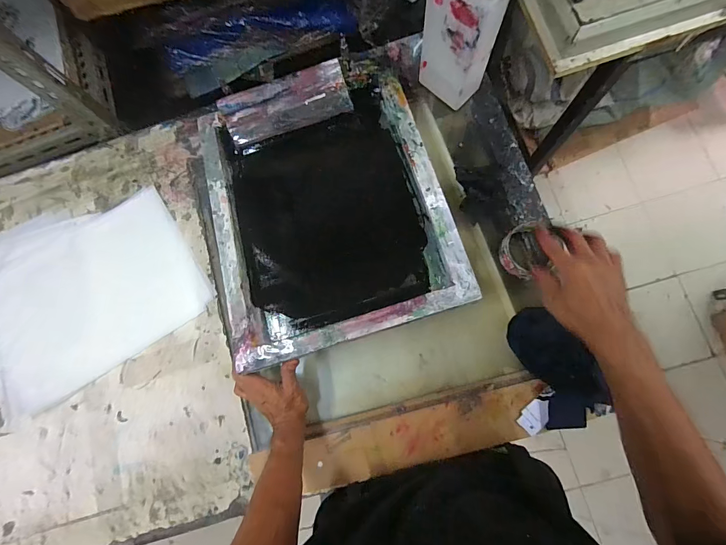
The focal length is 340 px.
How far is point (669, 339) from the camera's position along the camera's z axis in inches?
48.57

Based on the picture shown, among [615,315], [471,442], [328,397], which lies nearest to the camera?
[615,315]

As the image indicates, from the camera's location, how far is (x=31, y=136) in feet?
2.12

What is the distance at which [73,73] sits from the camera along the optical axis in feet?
2.12

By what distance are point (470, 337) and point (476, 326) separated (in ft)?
0.07

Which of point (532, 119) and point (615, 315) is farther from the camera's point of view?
point (532, 119)

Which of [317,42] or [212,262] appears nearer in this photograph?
[212,262]

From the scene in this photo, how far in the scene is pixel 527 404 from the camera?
0.52 meters

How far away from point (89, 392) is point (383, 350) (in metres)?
0.51

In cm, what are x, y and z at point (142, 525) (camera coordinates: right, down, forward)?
(-34.8, 39.9, 53.9)

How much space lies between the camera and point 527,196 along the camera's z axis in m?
0.57

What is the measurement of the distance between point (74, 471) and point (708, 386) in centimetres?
180.5

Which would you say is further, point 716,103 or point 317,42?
point 716,103

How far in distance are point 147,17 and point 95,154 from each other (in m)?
0.32

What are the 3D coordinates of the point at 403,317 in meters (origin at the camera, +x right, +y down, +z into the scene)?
(0.056, 0.062, 0.469)

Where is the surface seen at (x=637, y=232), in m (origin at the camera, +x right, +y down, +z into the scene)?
(1.029, -0.150, 1.279)

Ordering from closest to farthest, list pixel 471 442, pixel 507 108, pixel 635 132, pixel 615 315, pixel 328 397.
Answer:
pixel 615 315 → pixel 471 442 → pixel 328 397 → pixel 507 108 → pixel 635 132

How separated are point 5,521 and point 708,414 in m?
1.90

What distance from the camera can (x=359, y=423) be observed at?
540mm

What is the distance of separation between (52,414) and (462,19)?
2.878 feet

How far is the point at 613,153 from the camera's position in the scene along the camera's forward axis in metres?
1.31

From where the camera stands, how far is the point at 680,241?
4.083 feet

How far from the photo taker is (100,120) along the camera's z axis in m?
0.64
